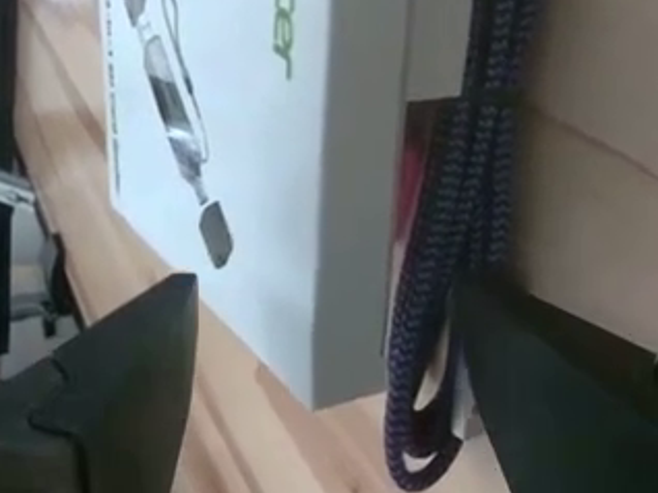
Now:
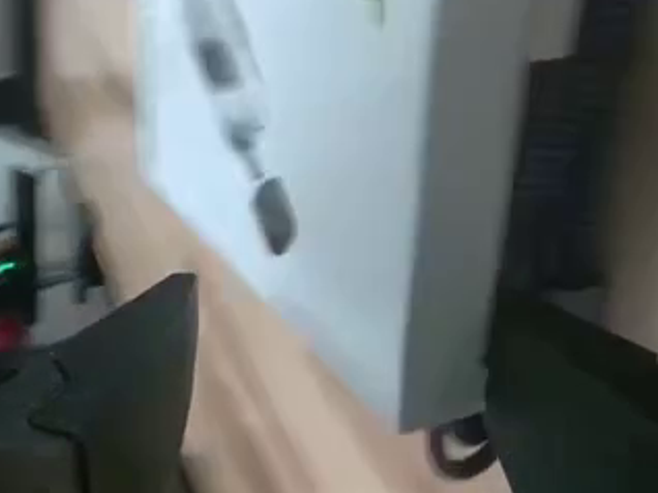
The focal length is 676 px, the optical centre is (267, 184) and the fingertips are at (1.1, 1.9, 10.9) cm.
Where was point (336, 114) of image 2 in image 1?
[268, 149]
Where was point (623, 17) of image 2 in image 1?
[506, 63]
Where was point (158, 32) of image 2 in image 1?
[122, 76]
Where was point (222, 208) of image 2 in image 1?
[176, 227]
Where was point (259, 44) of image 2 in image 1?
[200, 93]
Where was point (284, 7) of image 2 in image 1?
[221, 65]
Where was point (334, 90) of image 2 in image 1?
[266, 129]
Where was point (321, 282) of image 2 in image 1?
[258, 288]
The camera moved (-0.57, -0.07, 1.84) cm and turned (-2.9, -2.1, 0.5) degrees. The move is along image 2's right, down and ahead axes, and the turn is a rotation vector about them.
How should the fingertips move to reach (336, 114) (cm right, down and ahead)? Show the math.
In image 1: (268, 149)
Lens distortion: small
Without the rotation = (268, 149) rotated by (2.9, 2.1, -0.5) degrees = (292, 114)
Shift in x = 292 - 336 = -44 px
Pixels from centre = 292 - 267 = 25 px
Depth = (focal length * move right - pixels from centre * move ahead) / shift = (676 * (-0.57) - 25 * 1.84) / (-44) = (-385.32 - 46) / (-44) = -431.32 / (-44) = 9.8 cm
Right of the camera = (x - centre x) * depth / focal length = (336 - 267) * 9.8 / 676 = 1.0 cm
Down from the camera = (y - centre y) * depth / focal length = (114 - 184) * 9.8 / 676 = -1.0 cm
Offset = (right, down, depth) - fingertips = (1.0, -1.0, 9.8) - (1.1, 1.9, 10.9) = (-0.1, -2.9, -1.1) cm
Would closing now pinch that exact spot? no
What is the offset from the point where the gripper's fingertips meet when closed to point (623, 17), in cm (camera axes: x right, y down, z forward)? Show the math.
In image 1: (506, 63)
Lens distortion: small
Without the rotation = (506, 63) rotated by (2.9, 2.1, -0.5) degrees = (536, 23)
Shift in x = 536 - 623 = -87 px
Pixels from centre = 536 - 267 = 269 px
Depth = (focal length * move right - pixels from centre * move ahead) / shift = (676 * (-0.57) - 269 * 1.84) / (-87) = (-385.32 - 494.96) / (-87) = -880.28 / (-87) = 10.1 cm
Right of the camera = (x - centre x) * depth / focal length = (623 - 267) * 10.1 / 676 = 5.3 cm
Down from the camera = (y - centre y) * depth / focal length = (17 - 184) * 10.1 / 676 = -2.5 cm
Offset = (right, down, depth) - fingertips = (5.3, -2.5, 10.1) - (1.1, 1.9, 10.9) = (4.2, -4.4, -0.8) cm
Would closing now pinch that exact spot? no
